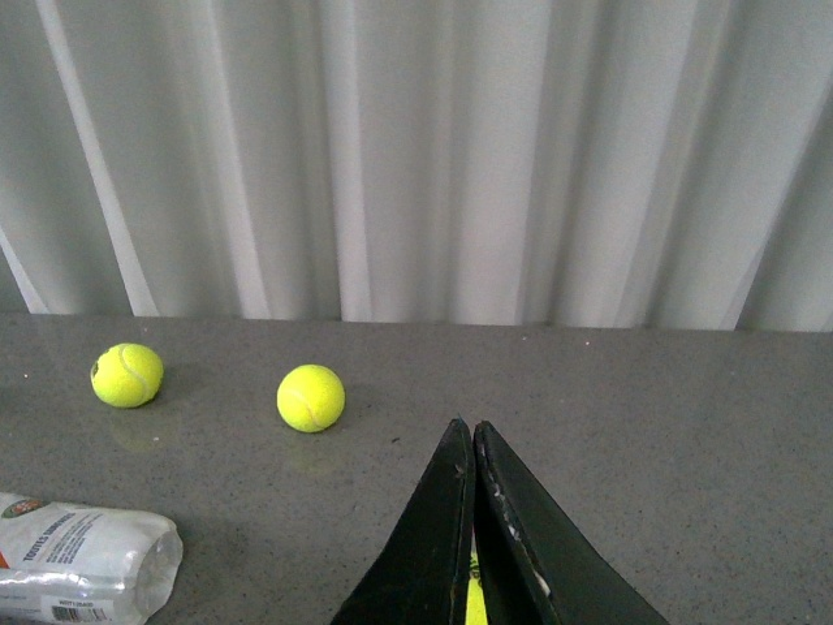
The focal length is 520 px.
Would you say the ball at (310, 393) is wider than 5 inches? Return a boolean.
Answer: false
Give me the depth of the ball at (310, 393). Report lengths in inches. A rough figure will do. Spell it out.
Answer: twenty inches
